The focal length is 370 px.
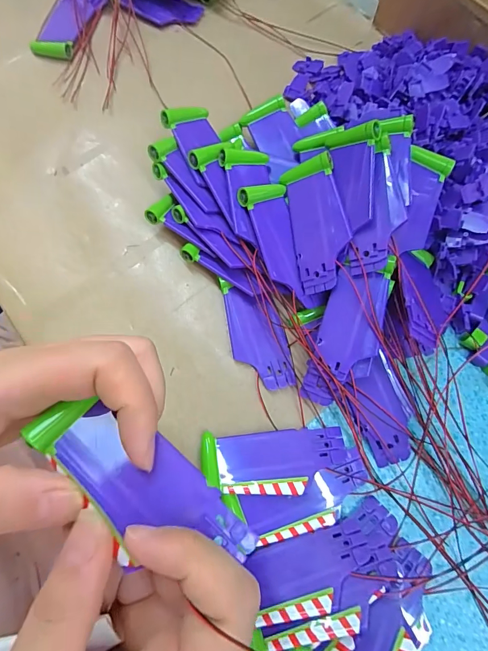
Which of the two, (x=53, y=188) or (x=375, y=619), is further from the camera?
(x=53, y=188)

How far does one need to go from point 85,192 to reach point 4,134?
3.84 inches

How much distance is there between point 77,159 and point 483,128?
311 mm

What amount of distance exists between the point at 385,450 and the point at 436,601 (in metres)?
0.086

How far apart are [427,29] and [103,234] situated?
1.051ft

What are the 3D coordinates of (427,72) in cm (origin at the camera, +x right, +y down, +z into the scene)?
(14.0, -19.3, 28.0)

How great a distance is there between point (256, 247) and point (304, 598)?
0.205 meters

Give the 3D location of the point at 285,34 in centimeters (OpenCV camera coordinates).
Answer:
(3.9, -27.2, 34.3)

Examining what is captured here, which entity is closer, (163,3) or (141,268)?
(141,268)

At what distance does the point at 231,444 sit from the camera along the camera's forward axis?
234 mm

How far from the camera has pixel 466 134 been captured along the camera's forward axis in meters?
0.262

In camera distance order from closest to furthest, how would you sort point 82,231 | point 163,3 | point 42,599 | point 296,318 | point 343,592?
point 42,599 → point 343,592 → point 296,318 → point 82,231 → point 163,3

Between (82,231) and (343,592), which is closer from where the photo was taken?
(343,592)

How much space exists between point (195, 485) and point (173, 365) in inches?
4.92

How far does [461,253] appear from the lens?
0.257 m

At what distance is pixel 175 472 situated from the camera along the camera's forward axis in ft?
0.463

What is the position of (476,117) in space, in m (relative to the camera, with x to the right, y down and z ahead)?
(0.166, -0.148, 0.263)

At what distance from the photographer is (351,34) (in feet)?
1.131

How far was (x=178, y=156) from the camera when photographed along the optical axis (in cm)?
26.9

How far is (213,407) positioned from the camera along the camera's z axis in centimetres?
24.8

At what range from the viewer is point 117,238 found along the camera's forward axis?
287mm

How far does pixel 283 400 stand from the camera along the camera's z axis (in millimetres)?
249

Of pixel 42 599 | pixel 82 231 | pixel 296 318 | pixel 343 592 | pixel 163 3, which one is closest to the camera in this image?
pixel 42 599
